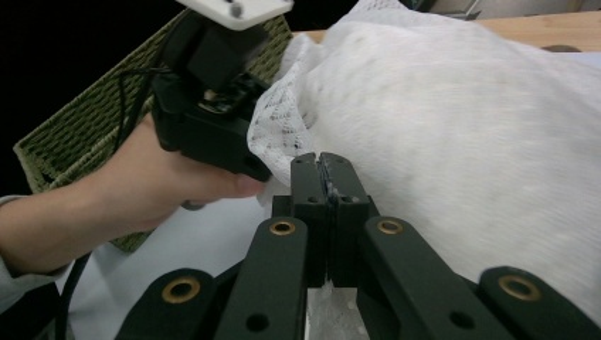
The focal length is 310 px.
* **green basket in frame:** Y
